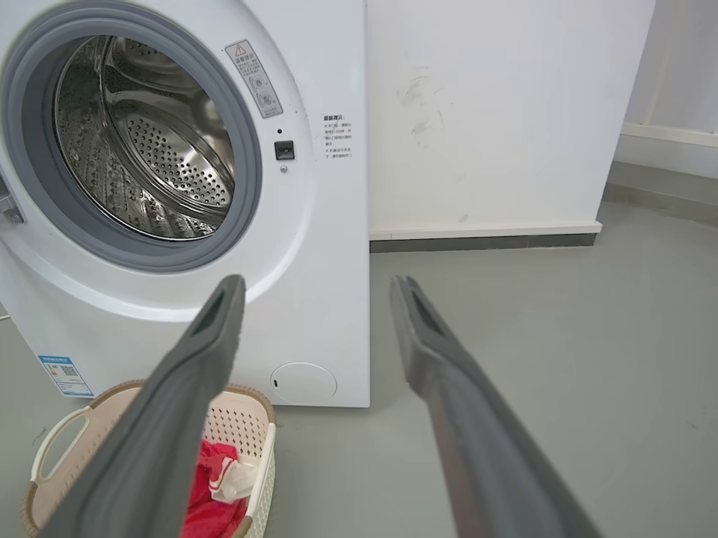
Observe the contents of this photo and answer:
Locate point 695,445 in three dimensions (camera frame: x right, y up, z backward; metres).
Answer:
(0.544, -0.286, -0.638)

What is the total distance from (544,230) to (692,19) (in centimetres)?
86.0

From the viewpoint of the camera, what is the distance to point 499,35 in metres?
0.889

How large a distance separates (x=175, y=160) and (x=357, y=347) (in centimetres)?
60.0

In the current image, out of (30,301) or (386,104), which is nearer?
(30,301)

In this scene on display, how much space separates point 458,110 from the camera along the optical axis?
97.2cm

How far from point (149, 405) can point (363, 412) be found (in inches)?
26.61

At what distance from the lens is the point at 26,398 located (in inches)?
27.61

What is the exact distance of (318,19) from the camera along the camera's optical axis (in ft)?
1.151

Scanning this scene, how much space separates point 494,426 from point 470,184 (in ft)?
3.517

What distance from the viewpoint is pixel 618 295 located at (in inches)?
38.28

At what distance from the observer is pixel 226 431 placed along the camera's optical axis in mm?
592

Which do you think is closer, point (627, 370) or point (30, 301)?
point (30, 301)

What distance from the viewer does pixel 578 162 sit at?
1.049 m

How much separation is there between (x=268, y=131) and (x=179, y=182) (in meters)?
0.507

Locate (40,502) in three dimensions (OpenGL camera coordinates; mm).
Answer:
(-398, -296, -403)

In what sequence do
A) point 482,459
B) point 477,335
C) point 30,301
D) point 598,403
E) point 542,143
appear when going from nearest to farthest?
point 482,459 → point 30,301 → point 598,403 → point 477,335 → point 542,143

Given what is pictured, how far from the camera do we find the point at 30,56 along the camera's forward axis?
36.8 cm

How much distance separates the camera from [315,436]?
2.137ft

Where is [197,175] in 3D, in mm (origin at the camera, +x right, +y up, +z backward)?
(-378, 218, -819)

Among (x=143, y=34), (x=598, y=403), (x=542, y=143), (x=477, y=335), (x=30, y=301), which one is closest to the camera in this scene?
(x=143, y=34)

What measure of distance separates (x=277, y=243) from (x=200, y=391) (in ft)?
1.436
